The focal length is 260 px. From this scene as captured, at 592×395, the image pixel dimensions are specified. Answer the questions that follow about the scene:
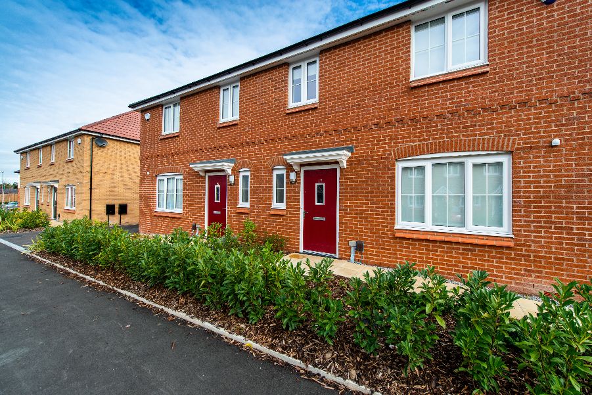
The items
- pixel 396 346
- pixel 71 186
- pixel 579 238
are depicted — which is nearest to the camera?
pixel 396 346

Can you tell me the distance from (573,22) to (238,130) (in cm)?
823

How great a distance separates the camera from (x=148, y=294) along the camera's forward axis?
4.83m

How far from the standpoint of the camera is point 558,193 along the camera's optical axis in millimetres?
4660

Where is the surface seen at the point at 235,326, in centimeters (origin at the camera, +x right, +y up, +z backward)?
(-86, -184, -365)

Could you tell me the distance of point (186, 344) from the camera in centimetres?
337

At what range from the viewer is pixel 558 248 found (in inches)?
183

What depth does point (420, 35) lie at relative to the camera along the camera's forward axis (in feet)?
19.3

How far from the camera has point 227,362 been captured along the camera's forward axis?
9.87 feet

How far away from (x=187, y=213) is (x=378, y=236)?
751cm

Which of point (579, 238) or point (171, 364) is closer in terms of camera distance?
point (171, 364)

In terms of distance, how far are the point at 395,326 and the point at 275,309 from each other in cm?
154

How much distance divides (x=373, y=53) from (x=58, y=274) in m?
9.59

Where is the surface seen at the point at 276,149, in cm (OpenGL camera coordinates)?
(-59, 148, -789)

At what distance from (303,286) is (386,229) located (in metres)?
3.41

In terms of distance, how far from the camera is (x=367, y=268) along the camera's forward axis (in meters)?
5.99

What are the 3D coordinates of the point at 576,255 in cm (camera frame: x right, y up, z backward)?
(499, -104, -455)

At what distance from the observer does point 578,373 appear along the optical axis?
2.00 metres

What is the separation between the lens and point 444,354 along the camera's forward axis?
9.20 feet

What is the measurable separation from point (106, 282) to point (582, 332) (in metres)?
7.33

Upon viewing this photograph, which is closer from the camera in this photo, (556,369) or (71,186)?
(556,369)

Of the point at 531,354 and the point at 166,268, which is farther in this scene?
the point at 166,268

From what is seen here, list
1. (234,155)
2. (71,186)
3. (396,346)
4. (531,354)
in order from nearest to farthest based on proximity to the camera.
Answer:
(531,354) → (396,346) → (234,155) → (71,186)
